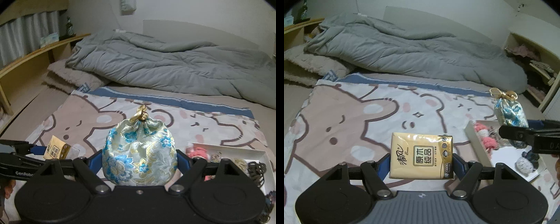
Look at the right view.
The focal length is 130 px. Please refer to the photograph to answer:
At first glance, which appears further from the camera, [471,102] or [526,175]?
[471,102]

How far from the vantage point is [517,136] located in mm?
124

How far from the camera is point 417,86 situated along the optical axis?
1.847 ft

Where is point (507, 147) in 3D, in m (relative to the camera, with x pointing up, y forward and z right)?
(-0.089, 0.428, 0.348)

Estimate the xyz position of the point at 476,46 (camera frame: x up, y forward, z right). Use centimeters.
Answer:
(72.2, 92.7, 49.5)

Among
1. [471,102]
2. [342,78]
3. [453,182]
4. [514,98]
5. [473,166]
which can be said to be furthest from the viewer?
[471,102]

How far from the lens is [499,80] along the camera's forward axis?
86.5cm

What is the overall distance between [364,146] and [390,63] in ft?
1.554

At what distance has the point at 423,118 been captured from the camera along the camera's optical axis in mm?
431

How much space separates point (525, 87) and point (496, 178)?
142.1 cm

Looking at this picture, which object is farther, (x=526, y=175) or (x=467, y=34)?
(x=467, y=34)

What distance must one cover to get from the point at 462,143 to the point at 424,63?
0.506m

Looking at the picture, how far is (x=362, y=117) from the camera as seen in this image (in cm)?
37.4

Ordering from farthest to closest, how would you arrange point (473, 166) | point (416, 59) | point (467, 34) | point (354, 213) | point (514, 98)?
point (467, 34) → point (416, 59) → point (514, 98) → point (473, 166) → point (354, 213)

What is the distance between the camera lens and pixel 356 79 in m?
0.461

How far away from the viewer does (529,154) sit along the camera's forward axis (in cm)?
36.5

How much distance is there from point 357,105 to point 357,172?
0.377m

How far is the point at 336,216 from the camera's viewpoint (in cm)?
3.6

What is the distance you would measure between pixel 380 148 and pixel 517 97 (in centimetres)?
119.2

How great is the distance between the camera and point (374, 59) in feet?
1.808

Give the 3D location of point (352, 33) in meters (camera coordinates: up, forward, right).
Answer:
(0.521, 0.500, -0.386)

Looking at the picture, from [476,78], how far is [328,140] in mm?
921
